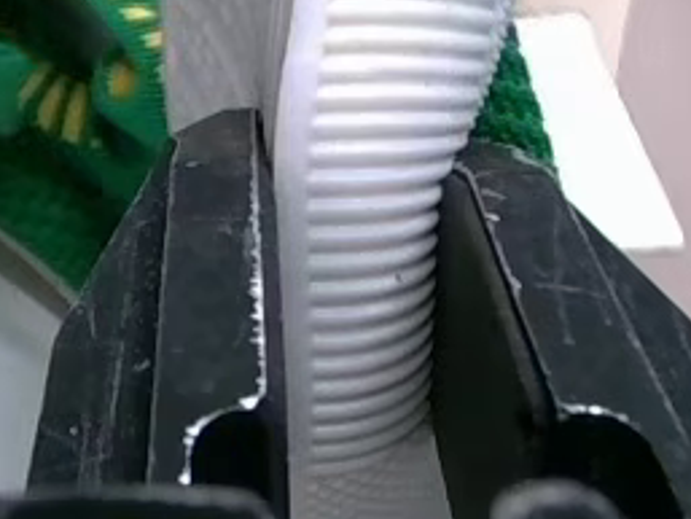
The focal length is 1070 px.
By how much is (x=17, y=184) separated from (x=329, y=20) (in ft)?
0.411

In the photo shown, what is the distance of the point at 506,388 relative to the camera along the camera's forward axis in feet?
0.228

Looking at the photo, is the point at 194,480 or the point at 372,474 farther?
the point at 372,474

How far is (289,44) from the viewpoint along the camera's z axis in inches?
3.03

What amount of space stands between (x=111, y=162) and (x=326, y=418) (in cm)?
11.3

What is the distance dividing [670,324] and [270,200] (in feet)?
0.091

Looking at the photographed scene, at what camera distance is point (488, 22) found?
0.268 ft

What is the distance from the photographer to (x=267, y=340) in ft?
0.214

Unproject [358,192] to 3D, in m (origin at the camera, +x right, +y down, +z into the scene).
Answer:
(0.001, -0.005, 0.079)

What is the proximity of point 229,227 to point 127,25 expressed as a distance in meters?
0.115

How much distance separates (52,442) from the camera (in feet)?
0.205

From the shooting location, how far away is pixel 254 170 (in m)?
0.078

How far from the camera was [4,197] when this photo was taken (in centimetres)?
18.9

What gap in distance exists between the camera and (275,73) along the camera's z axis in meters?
0.080

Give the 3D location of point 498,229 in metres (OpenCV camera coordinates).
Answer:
(0.011, -0.002, 0.076)

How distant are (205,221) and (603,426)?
1.11 inches

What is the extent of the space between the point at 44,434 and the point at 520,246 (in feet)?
0.111

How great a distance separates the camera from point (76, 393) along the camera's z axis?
6.5 centimetres

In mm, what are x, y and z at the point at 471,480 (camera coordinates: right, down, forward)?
(9, 15, 78)
